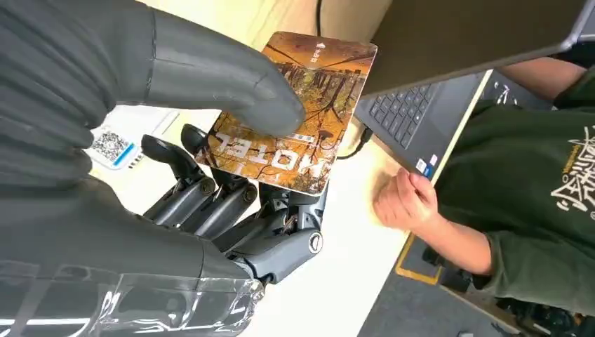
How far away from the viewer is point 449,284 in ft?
6.848

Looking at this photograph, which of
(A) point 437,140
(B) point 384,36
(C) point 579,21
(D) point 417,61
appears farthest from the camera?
(A) point 437,140

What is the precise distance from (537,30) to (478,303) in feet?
6.653

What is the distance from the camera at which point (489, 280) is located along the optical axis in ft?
1.787

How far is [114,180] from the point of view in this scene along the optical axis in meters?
0.234

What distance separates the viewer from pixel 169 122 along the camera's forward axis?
247 millimetres

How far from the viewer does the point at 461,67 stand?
0.616ft

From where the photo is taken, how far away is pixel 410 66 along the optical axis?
24.8 centimetres

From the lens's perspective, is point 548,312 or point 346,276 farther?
point 548,312

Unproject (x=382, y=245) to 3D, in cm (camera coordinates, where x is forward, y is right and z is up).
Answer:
(48.9, 13.5, -12.0)

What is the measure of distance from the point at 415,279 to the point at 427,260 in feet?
0.485

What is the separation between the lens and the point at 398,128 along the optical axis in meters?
0.427

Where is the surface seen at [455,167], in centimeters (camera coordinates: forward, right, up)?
(71.2, 37.0, 0.8)

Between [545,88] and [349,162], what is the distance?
23.64 inches

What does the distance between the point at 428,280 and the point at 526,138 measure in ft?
5.155

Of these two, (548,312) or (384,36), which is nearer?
(384,36)

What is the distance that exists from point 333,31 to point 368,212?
0.834 ft

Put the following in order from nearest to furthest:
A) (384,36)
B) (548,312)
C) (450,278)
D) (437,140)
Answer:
(384,36)
(437,140)
(548,312)
(450,278)

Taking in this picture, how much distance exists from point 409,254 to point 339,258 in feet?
5.063

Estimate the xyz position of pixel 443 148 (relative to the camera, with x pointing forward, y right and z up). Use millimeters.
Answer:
(510, 246, 38)

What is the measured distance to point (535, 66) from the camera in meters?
0.681

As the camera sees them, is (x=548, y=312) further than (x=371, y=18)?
Yes

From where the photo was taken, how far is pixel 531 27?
15.5 centimetres
